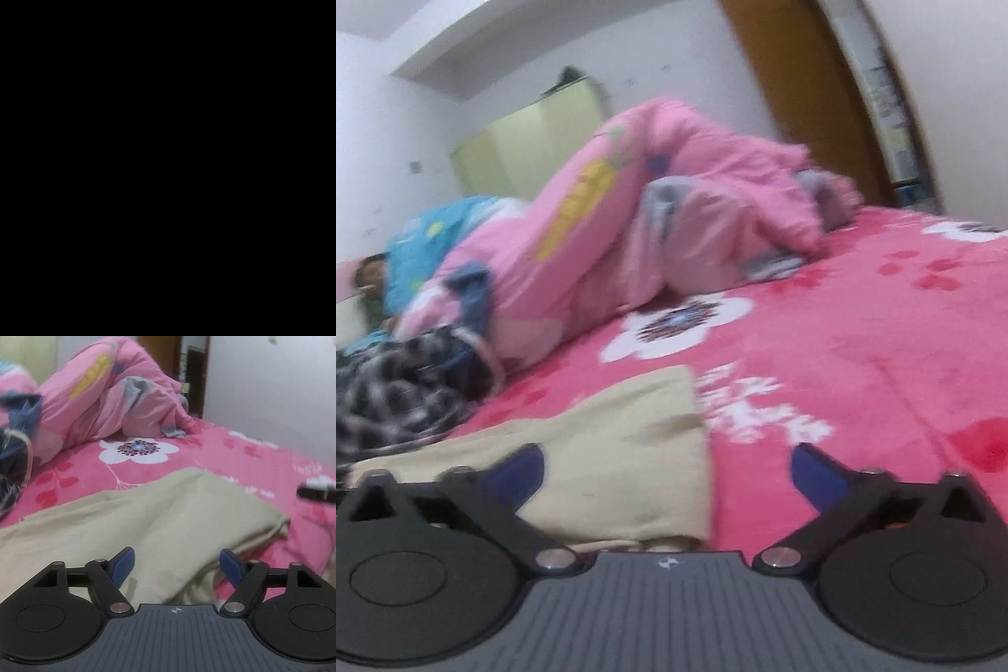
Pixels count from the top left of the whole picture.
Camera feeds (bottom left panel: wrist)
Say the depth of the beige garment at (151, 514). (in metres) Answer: about 0.246 m
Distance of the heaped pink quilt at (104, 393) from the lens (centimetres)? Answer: about 60.3 cm
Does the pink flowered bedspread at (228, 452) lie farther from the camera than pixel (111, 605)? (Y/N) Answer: Y
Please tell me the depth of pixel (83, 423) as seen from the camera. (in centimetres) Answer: about 54.9 cm
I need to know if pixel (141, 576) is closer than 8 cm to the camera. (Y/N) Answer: N
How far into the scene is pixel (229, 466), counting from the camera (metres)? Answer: about 0.489 m
